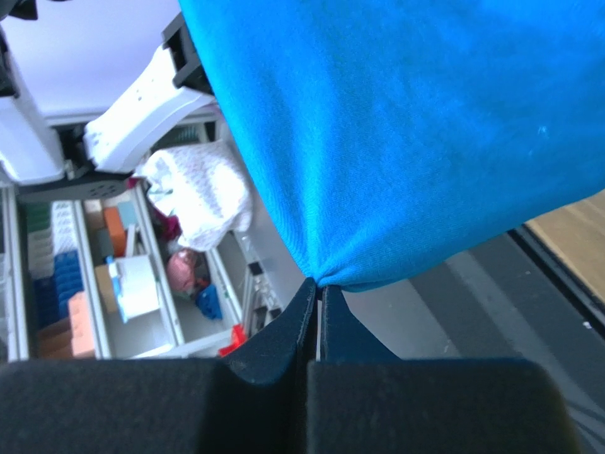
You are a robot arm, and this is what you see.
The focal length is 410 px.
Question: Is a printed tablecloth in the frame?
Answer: no

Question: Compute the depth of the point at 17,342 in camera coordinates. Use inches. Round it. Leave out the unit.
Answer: 104

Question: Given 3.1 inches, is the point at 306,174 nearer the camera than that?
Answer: no

